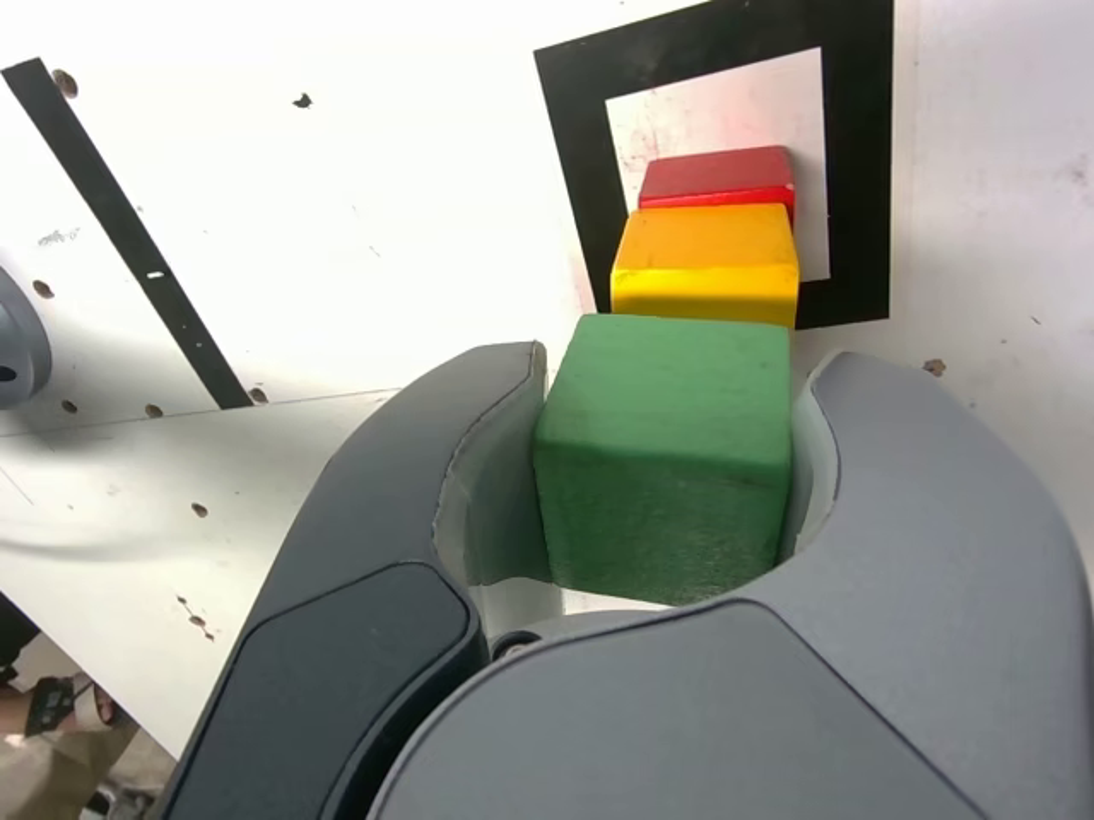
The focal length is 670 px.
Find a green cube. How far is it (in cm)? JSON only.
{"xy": [662, 431], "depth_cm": 10.5}
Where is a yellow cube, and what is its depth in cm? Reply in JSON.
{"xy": [689, 263], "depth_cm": 14.8}
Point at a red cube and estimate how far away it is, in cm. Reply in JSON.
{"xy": [749, 175], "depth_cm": 18.1}
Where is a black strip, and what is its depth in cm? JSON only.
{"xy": [28, 77], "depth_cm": 23.6}
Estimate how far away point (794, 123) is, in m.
0.195
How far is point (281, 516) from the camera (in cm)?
35.4
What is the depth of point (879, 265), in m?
0.214
